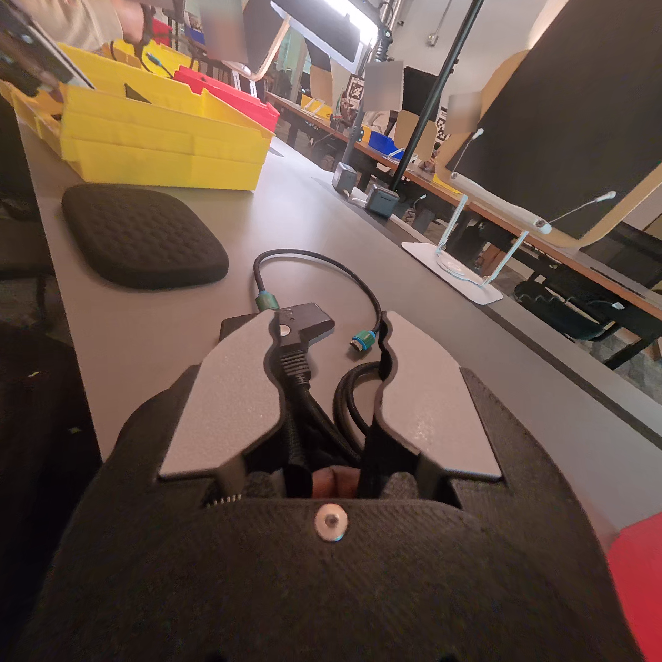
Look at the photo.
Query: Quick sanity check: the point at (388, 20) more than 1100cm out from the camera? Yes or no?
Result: No
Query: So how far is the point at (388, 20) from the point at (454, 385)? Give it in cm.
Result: Around 678.7cm
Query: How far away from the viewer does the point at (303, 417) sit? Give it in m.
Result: Around 0.190m
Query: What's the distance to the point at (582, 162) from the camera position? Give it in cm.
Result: Around 44.0cm
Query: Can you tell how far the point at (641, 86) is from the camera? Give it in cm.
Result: Around 40.2cm
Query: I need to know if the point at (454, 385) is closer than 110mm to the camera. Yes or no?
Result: Yes
